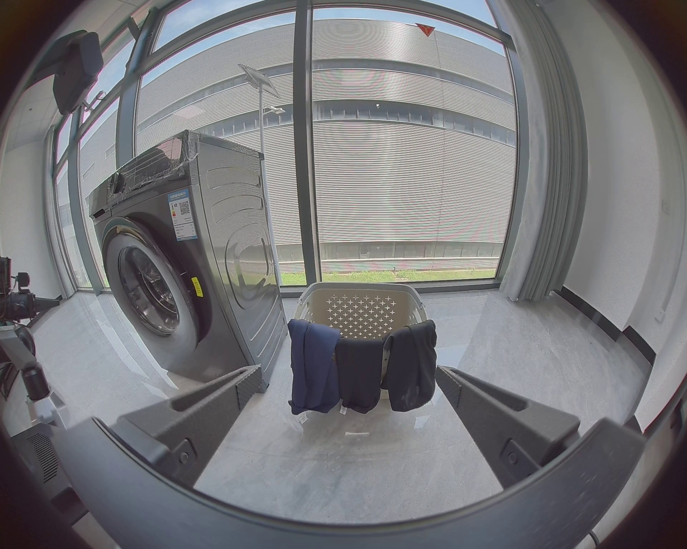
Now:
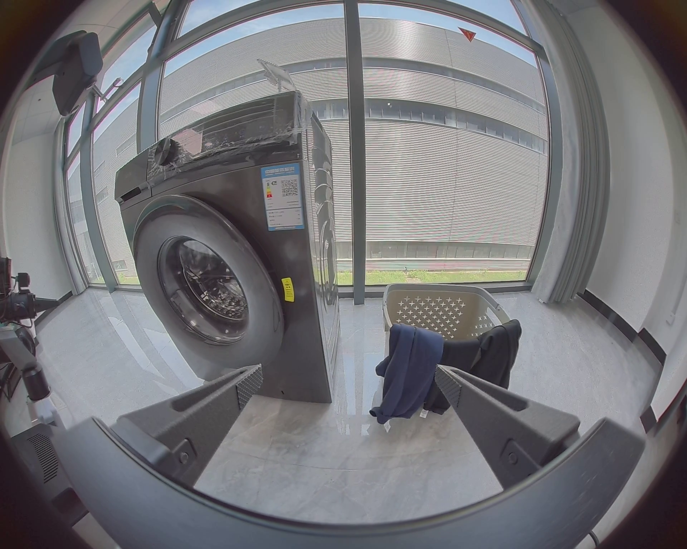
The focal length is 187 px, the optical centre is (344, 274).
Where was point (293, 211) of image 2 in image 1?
[189, 225]
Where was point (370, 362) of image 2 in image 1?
hidden
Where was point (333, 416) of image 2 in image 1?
[266, 405]
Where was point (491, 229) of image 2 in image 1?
[451, 227]
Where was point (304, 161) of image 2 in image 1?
[193, 186]
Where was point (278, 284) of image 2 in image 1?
[189, 283]
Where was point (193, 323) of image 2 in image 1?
[148, 316]
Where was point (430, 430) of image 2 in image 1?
[352, 428]
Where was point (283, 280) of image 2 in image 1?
[192, 279]
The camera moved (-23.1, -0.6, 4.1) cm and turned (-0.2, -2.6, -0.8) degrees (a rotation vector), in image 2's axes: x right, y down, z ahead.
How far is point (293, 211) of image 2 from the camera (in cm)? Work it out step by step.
In image 1: (189, 225)
Lens distortion: too large to triangulate
Depth ≈ 29.4 cm
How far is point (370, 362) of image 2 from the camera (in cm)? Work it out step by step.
In image 1: hidden, so can't triangulate
Depth ≈ 73.8 cm
